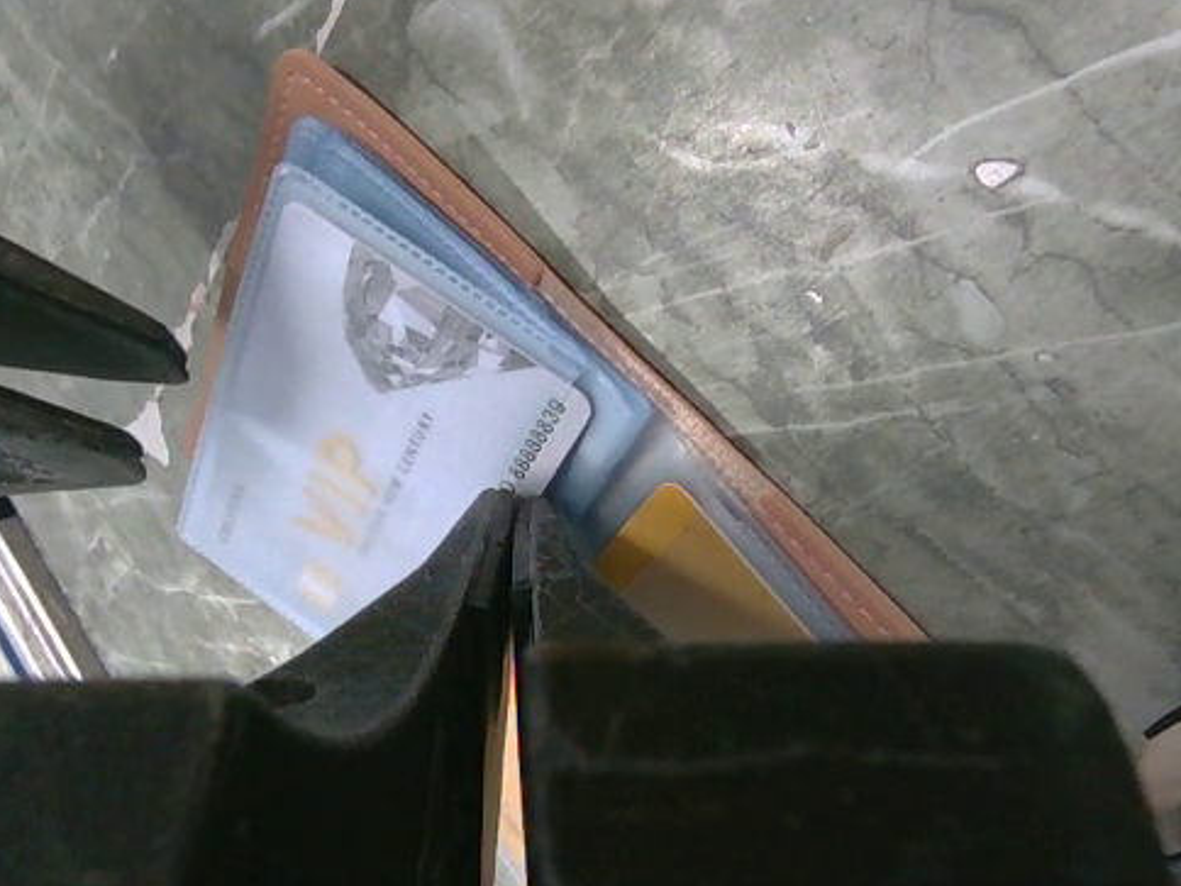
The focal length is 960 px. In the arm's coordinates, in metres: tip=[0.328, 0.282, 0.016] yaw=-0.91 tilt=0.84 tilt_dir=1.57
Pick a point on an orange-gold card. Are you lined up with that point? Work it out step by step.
Orange-gold card: at (677, 545)
Where the gripper would land if lowered vertically: (557, 489)
Gap right in the picture ≈ 0.026 m
Gap up in the picture ≈ 0.003 m
Picture right, in the arm's axes = (cos(yaw), sin(yaw)) = (cos(-0.91), sin(-0.91)) = (0.614, -0.790)
Picture up, in the arm's axes = (-sin(yaw), cos(yaw)) = (0.790, 0.614)
Move = gap right * picture right + gap up * picture up = 0.026 * (0.614, -0.790) + 0.003 * (0.790, 0.614) = (0.018, -0.019) m
Goal = tip + move = (0.328, 0.282) + (0.018, -0.019) = (0.346, 0.263) m
Distance to move = sqrt(0.018^2 + (-0.019)^2) = 0.026 m
Lined up (within 0.02 m)? 0.026 >= 0.02, so no
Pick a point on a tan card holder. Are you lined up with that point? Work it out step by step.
Tan card holder: at (562, 294)
Where the gripper would land if lowered vertically: (557, 489)
Gap right in the picture ≈ 0.001 m
Gap up in the picture ≈ 0.032 m
Picture right, in the arm's axes = (cos(yaw), sin(yaw)) = (cos(-0.91), sin(-0.91)) = (0.614, -0.790)
Picture up, in the arm's axes = (-sin(yaw), cos(yaw)) = (0.790, 0.614)
Move = gap right * picture right + gap up * picture up = 0.001 * (0.614, -0.790) + 0.032 * (0.790, 0.614) = (0.026, 0.019) m
Goal = tip + move = (0.328, 0.282) + (0.026, 0.019) = (0.354, 0.301) m
Distance to move = sqrt(0.026^2 + 0.019^2) = 0.032 m
Lined up (within 0.02 m)? 0.032 >= 0.02, so no
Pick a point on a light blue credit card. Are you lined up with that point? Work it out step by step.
Light blue credit card: at (362, 455)
Where the gripper would land if lowered vertically: (557, 489)
Gap right in the picture ≈ -0.031 m
Gap up in the picture ≈ 0.001 m
Picture right, in the arm's axes = (cos(yaw), sin(yaw)) = (cos(-0.91), sin(-0.91)) = (0.614, -0.790)
Picture up, in the arm's axes = (-sin(yaw), cos(yaw)) = (0.790, 0.614)
Move = gap right * picture right + gap up * picture up = -0.031 * (0.614, -0.790) + 0.001 * (0.790, 0.614) = (-0.018, 0.025) m
Goal = tip + move = (0.328, 0.282) + (-0.018, 0.025) = (0.310, 0.307) m
Distance to move = sqrt((-0.018)^2 + 0.025^2) = 0.031 m
Lined up (within 0.02 m)? 0.031 >= 0.02, so no
